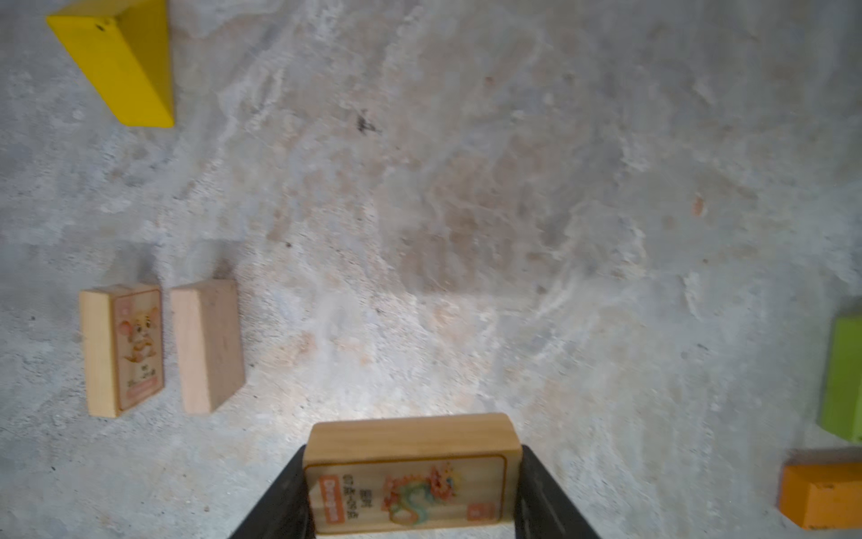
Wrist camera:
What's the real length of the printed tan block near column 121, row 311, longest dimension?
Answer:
about 6.0 centimeters
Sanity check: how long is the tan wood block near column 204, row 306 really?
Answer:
about 6.0 centimeters
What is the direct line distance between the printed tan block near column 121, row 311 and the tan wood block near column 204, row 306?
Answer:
about 4.5 centimeters
